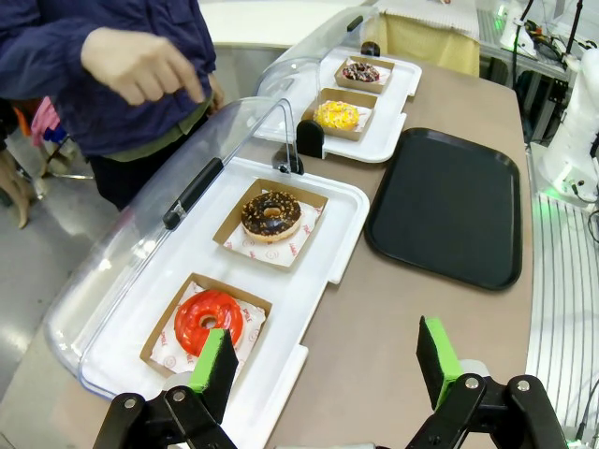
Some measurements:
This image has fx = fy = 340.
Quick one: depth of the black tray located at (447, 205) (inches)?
21.6 in
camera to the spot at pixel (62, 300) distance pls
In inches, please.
11.0 in
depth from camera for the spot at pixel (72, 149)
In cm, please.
214.0 cm
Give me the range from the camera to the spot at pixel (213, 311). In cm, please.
41.5 cm
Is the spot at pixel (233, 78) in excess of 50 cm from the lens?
yes
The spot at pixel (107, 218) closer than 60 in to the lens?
no
